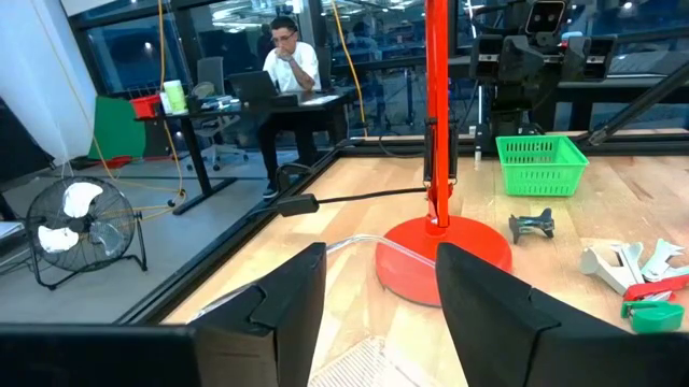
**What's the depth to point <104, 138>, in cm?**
around 374.4 centimeters

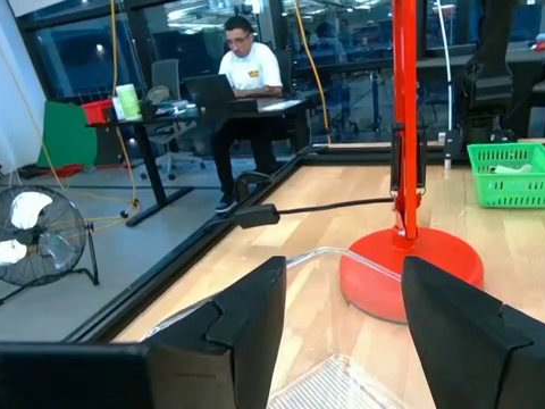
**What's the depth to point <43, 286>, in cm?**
around 232.1 centimeters

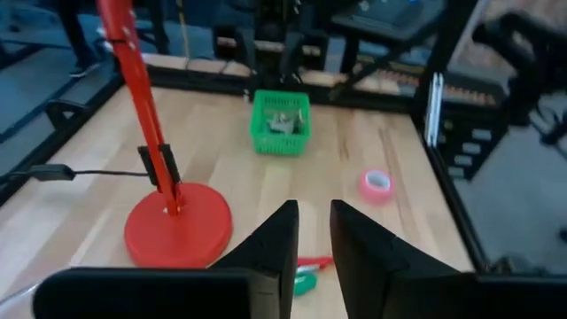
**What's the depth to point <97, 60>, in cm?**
around 257.0 centimeters

